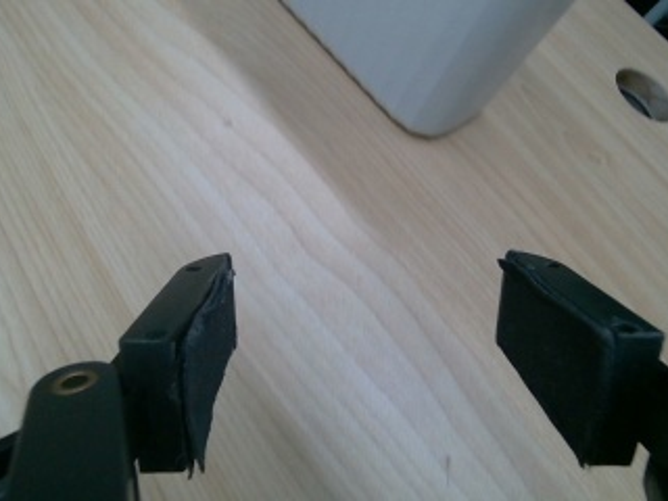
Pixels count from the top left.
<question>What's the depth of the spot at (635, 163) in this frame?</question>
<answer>It's 0.281 meters away.</answer>
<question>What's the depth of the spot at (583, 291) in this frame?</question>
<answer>It's 0.080 meters away.</answer>
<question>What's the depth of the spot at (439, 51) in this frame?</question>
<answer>It's 0.193 meters away.</answer>
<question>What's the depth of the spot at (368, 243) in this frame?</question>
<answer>It's 0.198 meters away.</answer>
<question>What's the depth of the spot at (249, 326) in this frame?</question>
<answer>It's 0.167 meters away.</answer>
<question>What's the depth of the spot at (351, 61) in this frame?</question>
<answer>It's 0.233 meters away.</answer>
